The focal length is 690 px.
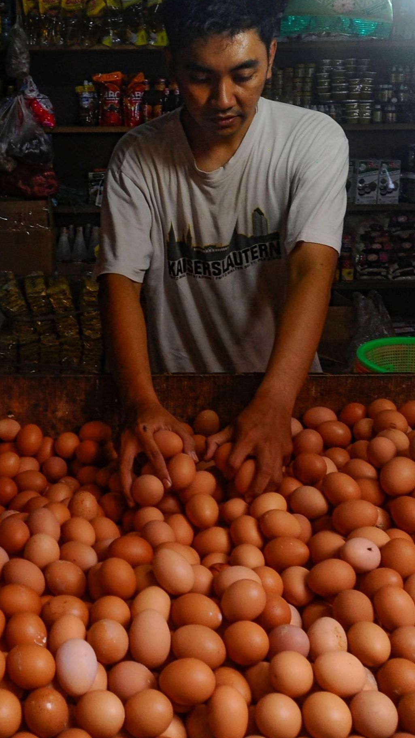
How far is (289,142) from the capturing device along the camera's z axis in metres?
1.71

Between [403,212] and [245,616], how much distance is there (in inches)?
147

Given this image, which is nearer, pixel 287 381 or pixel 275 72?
pixel 287 381

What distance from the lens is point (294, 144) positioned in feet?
5.60

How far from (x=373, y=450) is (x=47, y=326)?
2.56 m

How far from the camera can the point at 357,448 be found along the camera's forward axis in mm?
1531

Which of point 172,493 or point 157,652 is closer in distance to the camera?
point 157,652

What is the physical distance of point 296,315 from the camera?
1.57 metres

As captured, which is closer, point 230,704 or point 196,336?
point 230,704

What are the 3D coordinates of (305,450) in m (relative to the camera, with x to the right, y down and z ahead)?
(0.21, 0.18, 1.50)

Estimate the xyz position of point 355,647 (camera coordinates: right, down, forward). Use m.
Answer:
(0.23, 0.42, 1.05)

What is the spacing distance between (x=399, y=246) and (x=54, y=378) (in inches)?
125

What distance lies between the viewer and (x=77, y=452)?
61.2 inches

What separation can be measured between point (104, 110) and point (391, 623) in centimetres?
353

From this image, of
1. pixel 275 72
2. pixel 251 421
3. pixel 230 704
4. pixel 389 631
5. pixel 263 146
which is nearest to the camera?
pixel 230 704

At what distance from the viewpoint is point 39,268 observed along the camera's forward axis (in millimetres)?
3893

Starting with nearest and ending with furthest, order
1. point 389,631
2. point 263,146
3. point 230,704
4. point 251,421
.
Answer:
1. point 230,704
2. point 389,631
3. point 251,421
4. point 263,146

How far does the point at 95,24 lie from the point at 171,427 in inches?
125

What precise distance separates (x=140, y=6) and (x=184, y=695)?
148 inches

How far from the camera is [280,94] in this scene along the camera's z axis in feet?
12.8

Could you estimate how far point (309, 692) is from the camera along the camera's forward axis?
1.01m

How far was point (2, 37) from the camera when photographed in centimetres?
381

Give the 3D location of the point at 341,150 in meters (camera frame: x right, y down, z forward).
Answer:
(0.34, -0.55, 1.73)
